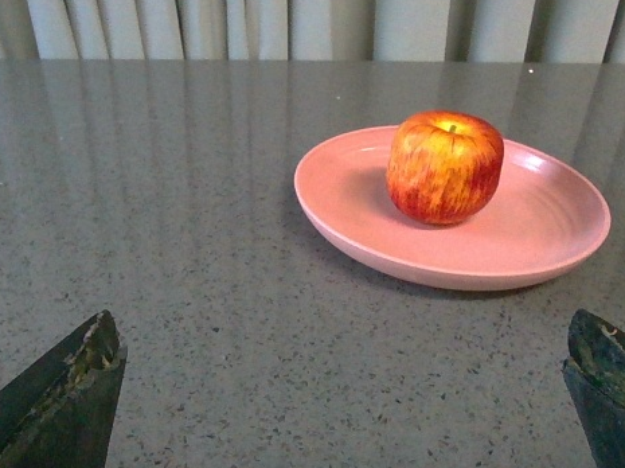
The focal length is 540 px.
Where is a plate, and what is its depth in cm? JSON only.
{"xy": [545, 221], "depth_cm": 34.6}
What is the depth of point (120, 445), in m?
0.21
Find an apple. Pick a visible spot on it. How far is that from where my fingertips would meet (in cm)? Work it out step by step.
Where the fingertips would meet: pixel (332, 318), depth ≈ 10.2 cm
Apple: pixel (442, 174), depth ≈ 30.7 cm
Forward = object depth − fingertip depth = 30.7 − 10.2 = 20.5 cm
Right of the fingertips ≈ 8.1 cm
Down from the fingertips ≈ -3.9 cm
Total distance = √(forward² + right² + down²) = √(20.5² + 8.1² + (-3.9)²) = 22.4 cm
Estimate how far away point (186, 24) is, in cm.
70.6
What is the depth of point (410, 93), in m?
0.61
